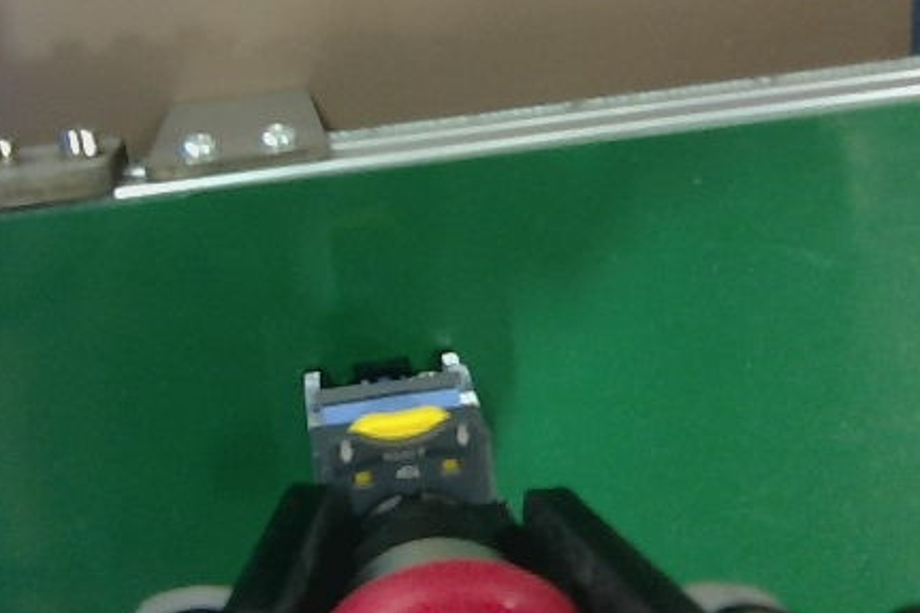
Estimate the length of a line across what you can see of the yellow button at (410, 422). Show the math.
Real size ~ 1.6 cm
Edge pixels: (351, 432), (448, 417)
Apparent size = sqrt((448 - 351)**2 + (432 - 417)**2) = 98 px
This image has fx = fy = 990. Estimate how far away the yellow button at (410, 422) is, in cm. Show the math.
Depth = focal length * real size / apparent size = 990 * 1.6 / 98 = 16.2 cm
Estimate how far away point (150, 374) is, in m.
0.18
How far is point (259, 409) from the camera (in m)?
0.19
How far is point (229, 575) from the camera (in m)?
0.20
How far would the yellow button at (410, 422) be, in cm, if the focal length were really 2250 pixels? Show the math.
Depth = focal length * real size / apparent size = 2250 * 1.6 / 98 = 36.7 cm
